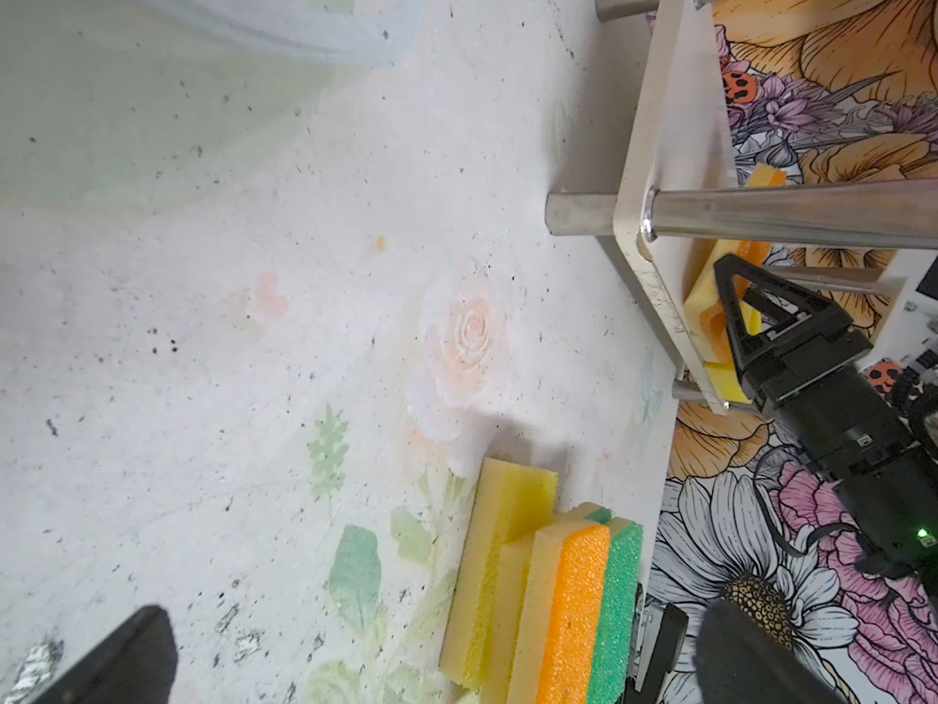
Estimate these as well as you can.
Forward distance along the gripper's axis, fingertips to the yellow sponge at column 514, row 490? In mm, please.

174 millimeters ahead.

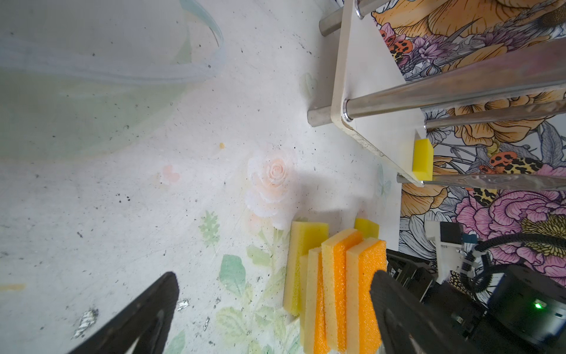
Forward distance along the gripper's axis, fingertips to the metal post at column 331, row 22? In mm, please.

340 millimeters ahead.

